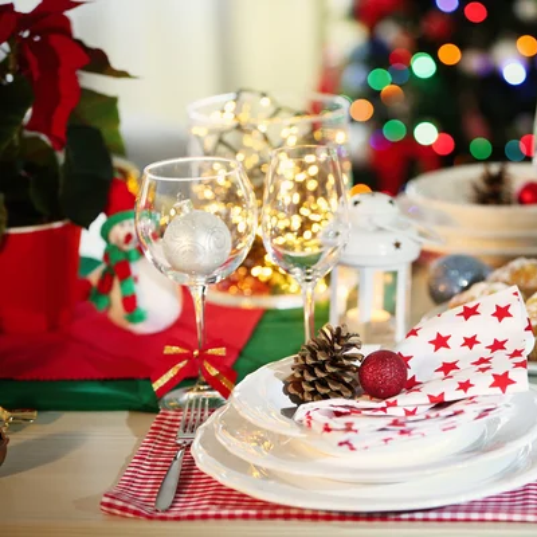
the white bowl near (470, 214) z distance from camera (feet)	6.1
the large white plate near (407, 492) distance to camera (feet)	3.9
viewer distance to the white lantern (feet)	5.0
